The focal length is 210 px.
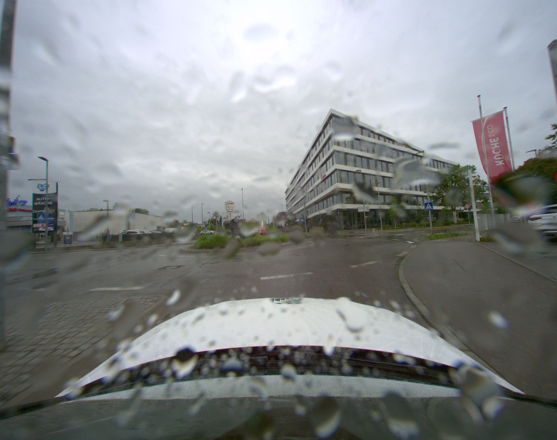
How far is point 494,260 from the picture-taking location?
5924mm

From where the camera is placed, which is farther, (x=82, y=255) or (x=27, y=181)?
(x=82, y=255)

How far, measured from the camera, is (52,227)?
65.3ft

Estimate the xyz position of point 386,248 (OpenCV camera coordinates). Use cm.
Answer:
(558, 156, 1113)

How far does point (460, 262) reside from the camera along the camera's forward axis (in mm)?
6076

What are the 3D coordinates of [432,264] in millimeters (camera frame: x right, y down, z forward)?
(4438, 1340, 6141)

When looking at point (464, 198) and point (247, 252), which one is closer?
point (247, 252)

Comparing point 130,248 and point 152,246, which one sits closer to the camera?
point 130,248

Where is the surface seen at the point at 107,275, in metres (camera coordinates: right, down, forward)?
(-6.11, 1.97, 7.30)

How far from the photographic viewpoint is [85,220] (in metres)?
44.6

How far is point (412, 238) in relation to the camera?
1818 centimetres

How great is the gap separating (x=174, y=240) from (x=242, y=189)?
14245 mm

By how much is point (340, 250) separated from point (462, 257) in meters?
5.40

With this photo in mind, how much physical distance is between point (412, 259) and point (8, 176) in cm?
930

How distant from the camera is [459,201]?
47.5 metres

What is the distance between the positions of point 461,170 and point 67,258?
61861 millimetres

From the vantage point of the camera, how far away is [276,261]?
8.55 metres

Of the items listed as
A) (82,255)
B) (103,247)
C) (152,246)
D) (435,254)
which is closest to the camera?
(435,254)

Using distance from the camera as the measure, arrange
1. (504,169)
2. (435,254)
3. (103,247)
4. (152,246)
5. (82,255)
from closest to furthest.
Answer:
(435,254), (504,169), (82,255), (103,247), (152,246)

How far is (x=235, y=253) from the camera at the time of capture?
1311 centimetres

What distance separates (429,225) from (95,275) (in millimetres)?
53655

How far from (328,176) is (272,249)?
4212 centimetres

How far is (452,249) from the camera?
28.1ft
